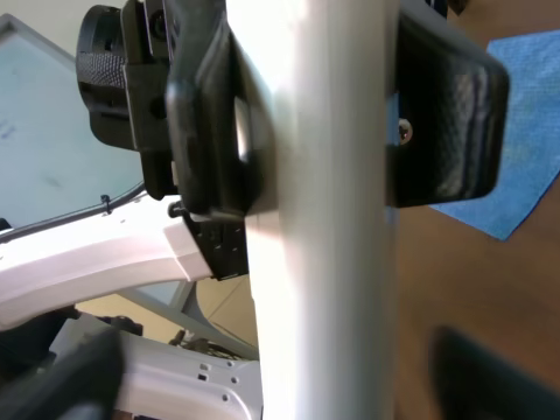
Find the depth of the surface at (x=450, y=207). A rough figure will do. approx. 21 inches
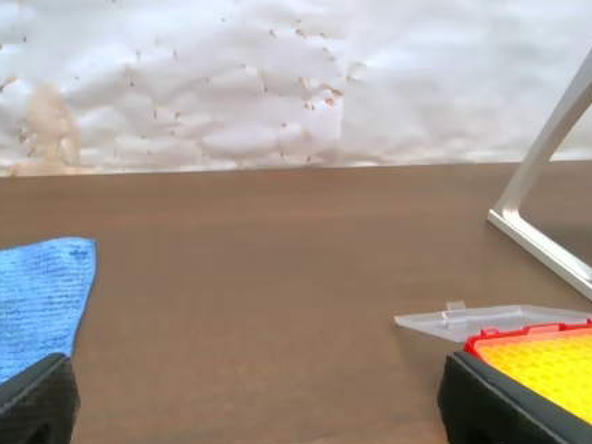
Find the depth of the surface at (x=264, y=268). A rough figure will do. approx. 17 inches
